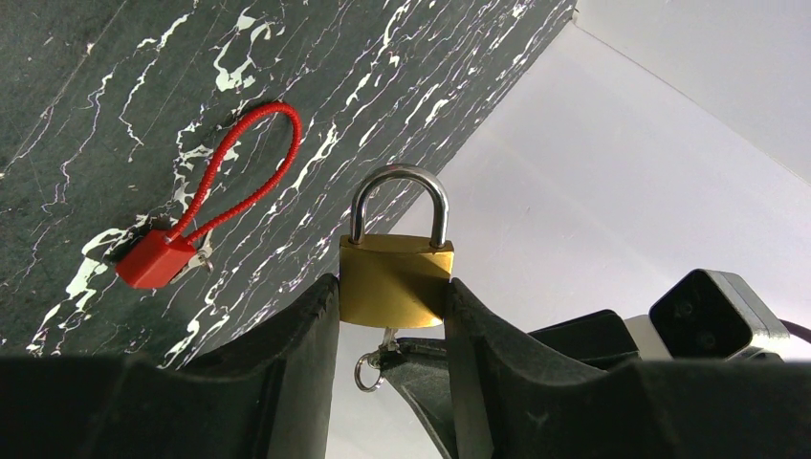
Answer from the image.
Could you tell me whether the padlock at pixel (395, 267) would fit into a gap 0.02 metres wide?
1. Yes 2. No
2

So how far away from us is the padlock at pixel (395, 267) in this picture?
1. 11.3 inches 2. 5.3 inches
2

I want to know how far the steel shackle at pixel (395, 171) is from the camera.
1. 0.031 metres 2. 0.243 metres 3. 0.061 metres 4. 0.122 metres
4

